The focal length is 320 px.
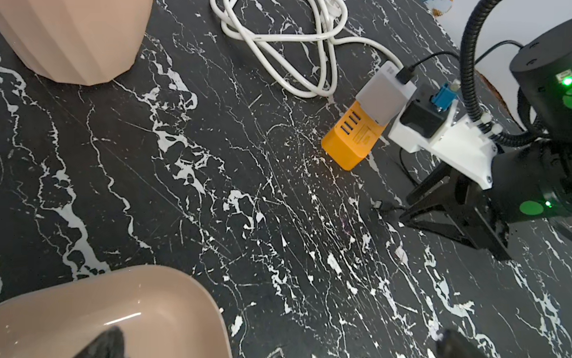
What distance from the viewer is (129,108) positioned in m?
0.31

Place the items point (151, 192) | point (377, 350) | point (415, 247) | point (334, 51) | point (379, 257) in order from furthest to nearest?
point (334, 51) → point (415, 247) → point (379, 257) → point (377, 350) → point (151, 192)

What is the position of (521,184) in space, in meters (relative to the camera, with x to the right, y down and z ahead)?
(0.183, 0.004, 0.254)

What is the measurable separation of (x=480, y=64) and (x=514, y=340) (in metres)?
0.50

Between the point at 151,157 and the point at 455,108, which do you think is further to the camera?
the point at 151,157

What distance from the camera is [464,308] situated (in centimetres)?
38.2

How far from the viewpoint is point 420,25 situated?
0.62 metres

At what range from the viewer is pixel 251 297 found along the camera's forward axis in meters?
0.28

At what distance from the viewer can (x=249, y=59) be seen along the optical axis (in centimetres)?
39.8

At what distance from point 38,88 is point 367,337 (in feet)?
1.20

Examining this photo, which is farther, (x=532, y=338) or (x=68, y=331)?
(x=532, y=338)

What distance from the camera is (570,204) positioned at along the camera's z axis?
237 mm

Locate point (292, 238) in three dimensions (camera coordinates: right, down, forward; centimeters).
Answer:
(0.6, 5.5, 32.4)

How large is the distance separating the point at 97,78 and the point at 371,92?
288mm

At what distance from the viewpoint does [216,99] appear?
352mm

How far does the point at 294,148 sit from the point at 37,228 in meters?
0.24

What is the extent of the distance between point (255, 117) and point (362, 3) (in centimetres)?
34.6

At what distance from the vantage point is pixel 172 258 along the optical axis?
27.0 centimetres

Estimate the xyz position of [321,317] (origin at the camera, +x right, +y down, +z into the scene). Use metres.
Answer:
(0.033, 0.119, 0.306)

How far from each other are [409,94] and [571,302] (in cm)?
37.8

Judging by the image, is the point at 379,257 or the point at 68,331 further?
the point at 379,257

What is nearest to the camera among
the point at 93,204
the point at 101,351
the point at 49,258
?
the point at 101,351

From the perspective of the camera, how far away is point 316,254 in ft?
1.08
